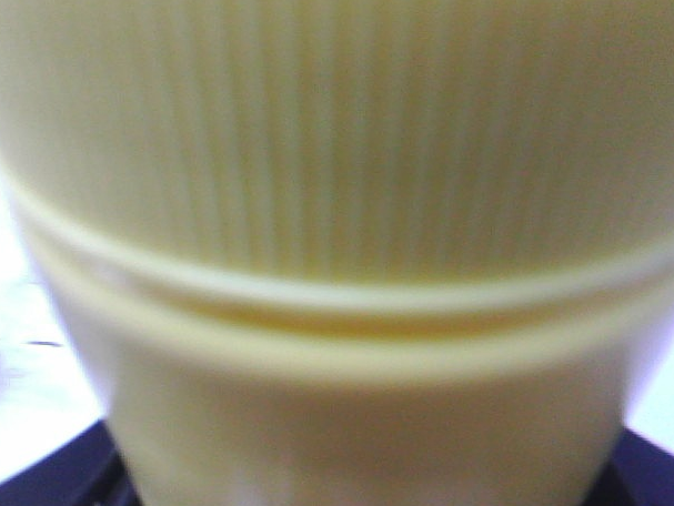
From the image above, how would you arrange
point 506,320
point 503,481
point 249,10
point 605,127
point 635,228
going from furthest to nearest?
point 635,228, point 506,320, point 605,127, point 249,10, point 503,481

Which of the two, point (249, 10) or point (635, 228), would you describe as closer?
point (249, 10)

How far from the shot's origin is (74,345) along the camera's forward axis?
0.168 meters

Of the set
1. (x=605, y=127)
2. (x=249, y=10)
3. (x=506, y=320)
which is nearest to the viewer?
(x=249, y=10)

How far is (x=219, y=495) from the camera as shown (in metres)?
0.068

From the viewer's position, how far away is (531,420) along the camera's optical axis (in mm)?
85

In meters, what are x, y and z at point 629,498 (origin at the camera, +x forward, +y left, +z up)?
(0.061, -0.032, -0.027)

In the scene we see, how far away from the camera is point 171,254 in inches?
6.24

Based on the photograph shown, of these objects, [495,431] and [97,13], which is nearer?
[495,431]

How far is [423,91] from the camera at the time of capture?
12.1cm

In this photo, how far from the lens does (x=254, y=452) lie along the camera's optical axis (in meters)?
0.076

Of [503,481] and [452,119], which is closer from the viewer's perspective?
[503,481]

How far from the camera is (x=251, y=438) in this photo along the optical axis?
0.264 ft

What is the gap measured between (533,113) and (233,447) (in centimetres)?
9.9

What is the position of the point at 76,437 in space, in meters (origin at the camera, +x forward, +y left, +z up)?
(0.070, 0.033, -0.023)

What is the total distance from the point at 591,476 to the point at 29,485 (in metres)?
0.065

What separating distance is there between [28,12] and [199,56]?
43 millimetres

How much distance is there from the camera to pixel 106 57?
0.417 ft

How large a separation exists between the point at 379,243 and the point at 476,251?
0.029 meters

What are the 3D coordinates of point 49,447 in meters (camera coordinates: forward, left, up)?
(0.201, 0.104, -0.071)

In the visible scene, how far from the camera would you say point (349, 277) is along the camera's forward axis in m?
0.148

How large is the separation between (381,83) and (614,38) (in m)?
0.052

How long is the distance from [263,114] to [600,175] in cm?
9.3
